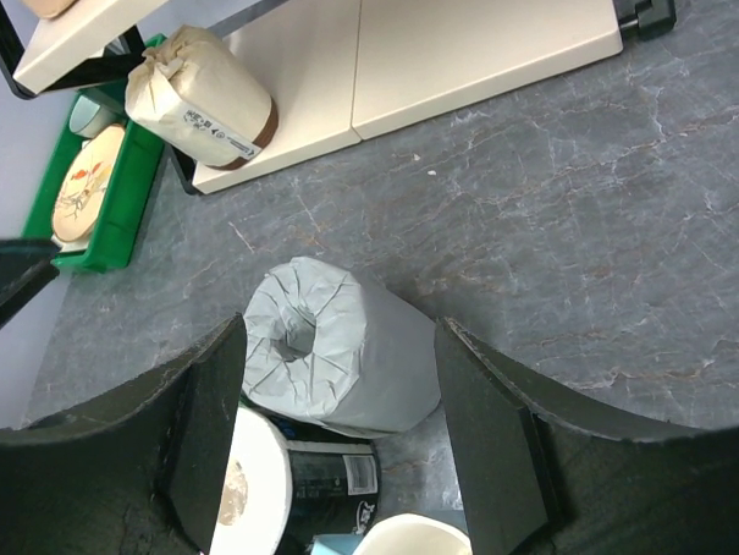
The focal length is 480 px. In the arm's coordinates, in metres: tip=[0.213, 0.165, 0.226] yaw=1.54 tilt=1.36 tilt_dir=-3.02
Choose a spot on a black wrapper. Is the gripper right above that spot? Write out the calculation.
Black wrapper: pixel (324, 484)
Where the gripper would land: (528, 411)
Gap right in the image: about -0.113 m
Gap up in the image: about -0.042 m
Image right, in the arm's axes = (cos(yaw), sin(yaw)) = (cos(1.54), sin(1.54)) = (0.031, 1.000)
Image up, in the arm's axes = (-sin(yaw), cos(yaw)) = (-1.000, 0.031)
Move = gap right * image right + gap up * image up = -0.113 * (0.031, 1.000) + (-0.042) * (-1.000, 0.031) = (0.038, -0.114) m
New position = tip + move = (0.213, 0.165) + (0.038, -0.114) = (0.251, 0.051) m
Length of the move = sqrt(0.038^2 + (-0.114)^2) = 0.120 m
Lined up (within 0.02 m)? 0.120 >= 0.02, so no
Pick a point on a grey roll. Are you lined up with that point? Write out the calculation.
Grey roll: pixel (342, 360)
Where the gripper would land: (528, 411)
Gap right in the image: about -0.069 m
Gap up in the image: about 0.021 m
Image right, in the arm's axes = (cos(yaw), sin(yaw)) = (cos(1.54), sin(1.54)) = (0.031, 1.000)
Image up, in the arm's axes = (-sin(yaw), cos(yaw)) = (-1.000, 0.031)
Move = gap right * image right + gap up * image up = -0.069 * (0.031, 1.000) + 0.021 * (-1.000, 0.031) = (-0.023, -0.068) m
New position = tip + move = (0.213, 0.165) + (-0.023, -0.068) = (0.190, 0.097) m
Length of the move = sqrt((-0.023)^2 + (-0.068)^2) = 0.072 m
Lined up (within 0.02 m)? 0.072 >= 0.02, so no
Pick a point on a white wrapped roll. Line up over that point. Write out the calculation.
White wrapped roll: pixel (202, 97)
Where the gripper would land: (528, 411)
Gap right in the image: about -0.218 m
Gap up in the image: about 0.288 m
Image right, in the arm's axes = (cos(yaw), sin(yaw)) = (cos(1.54), sin(1.54)) = (0.031, 1.000)
Image up, in the arm's axes = (-sin(yaw), cos(yaw)) = (-1.000, 0.031)
Move = gap right * image right + gap up * image up = -0.218 * (0.031, 1.000) + 0.288 * (-1.000, 0.031) = (-0.295, -0.209) m
New position = tip + move = (0.213, 0.165) + (-0.295, -0.209) = (-0.082, -0.044) m
Length of the move = sqrt((-0.295)^2 + (-0.209)^2) = 0.362 m
Already lined up (within 0.02 m)? 0.362 >= 0.02, so no
